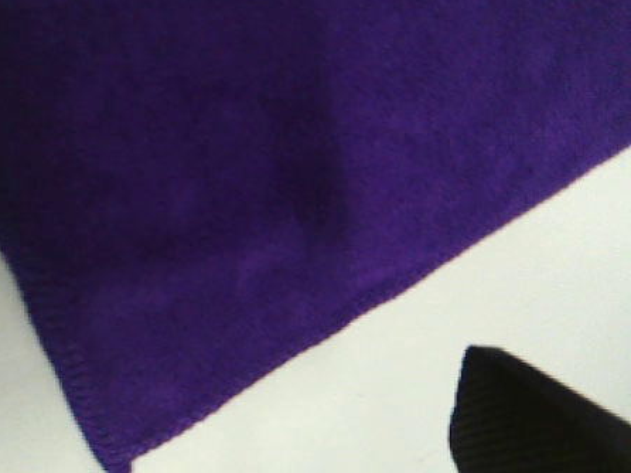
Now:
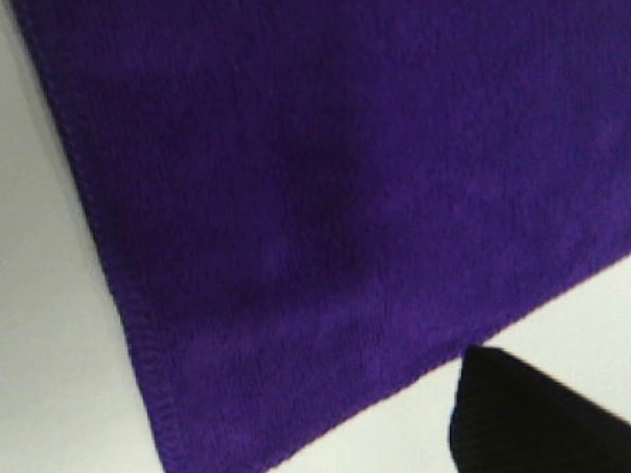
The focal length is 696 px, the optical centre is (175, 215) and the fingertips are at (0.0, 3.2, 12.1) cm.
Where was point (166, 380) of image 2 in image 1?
[71, 337]
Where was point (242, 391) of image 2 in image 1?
[159, 345]
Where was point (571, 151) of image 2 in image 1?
[500, 79]
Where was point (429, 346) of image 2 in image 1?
[359, 289]
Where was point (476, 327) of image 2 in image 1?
[408, 268]
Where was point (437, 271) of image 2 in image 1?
[362, 211]
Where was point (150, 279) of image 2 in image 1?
[41, 232]
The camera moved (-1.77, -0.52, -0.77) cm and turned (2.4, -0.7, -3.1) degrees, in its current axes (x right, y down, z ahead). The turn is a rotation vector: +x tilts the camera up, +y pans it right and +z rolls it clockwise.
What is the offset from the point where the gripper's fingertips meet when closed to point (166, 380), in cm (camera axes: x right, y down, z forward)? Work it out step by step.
In image 1: (71, 337)
Lens distortion: small
Without the rotation = (71, 337) rotated by (-2.4, 0.7, 3.1) degrees = (72, 361)
Shift in x = 72 - 166 = -94 px
Pixels from centre = 72 - 175 = -103 px
Depth = (focal length * move right - pixels from centre * move ahead) / shift = (696 * (-1.77) - (-103) * (-0.77)) / (-94) = (-1231.92 - 79.31) / (-94) = -1311.23 / (-94) = 13.9 cm
Right of the camera = (x - centre x) * depth / focal length = (166 - 175) * 13.9 / 696 = -0.2 cm
Down from the camera = (y - centre y) * depth / focal length = (380 - 215) * 13.9 / 696 = 3.3 cm
Offset = (right, down, depth) - fingertips = (-0.2, 3.3, 13.9) - (0.0, 3.2, 12.1) = (-0.2, 0.1, 1.8) cm
Is that point where the fingertips would close? no
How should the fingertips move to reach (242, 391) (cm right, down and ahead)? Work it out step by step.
In image 1: (159, 345)
Lens distortion: small
Without the rotation = (159, 345) rotated by (-2.4, 0.7, 3.1) degrees = (160, 375)
Shift in x = 160 - 242 = -82 px
Pixels from centre = 160 - 175 = -15 px
Depth = (focal length * move right - pixels from centre * move ahead) / shift = (696 * (-1.77) - (-15) * (-0.77)) / (-82) = (-1231.92 - 11.55) / (-82) = -1243.47 / (-82) = 15.2 cm
Right of the camera = (x - centre x) * depth / focal length = (242 - 175) * 15.2 / 696 = 1.5 cm
Down from the camera = (y - centre y) * depth / focal length = (391 - 215) * 15.2 / 696 = 3.8 cm
Offset = (right, down, depth) - fingertips = (1.5, 3.8, 15.2) - (0.0, 3.2, 12.1) = (1.5, 0.6, 3.1) cm
Is that point where the fingertips would close? no
